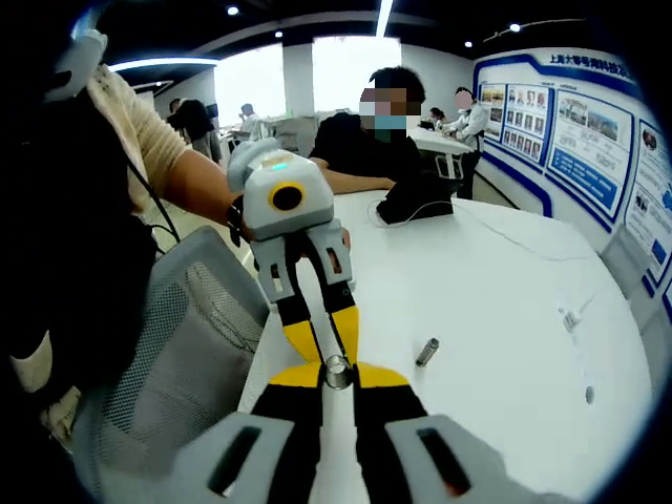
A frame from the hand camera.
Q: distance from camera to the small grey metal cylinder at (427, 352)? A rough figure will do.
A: 231 mm
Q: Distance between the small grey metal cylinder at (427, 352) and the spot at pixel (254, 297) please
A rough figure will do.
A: 256 mm
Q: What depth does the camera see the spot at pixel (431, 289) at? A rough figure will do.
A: 358 mm
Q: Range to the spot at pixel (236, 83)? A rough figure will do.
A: 3204 mm
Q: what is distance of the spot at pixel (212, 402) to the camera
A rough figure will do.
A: 223 mm
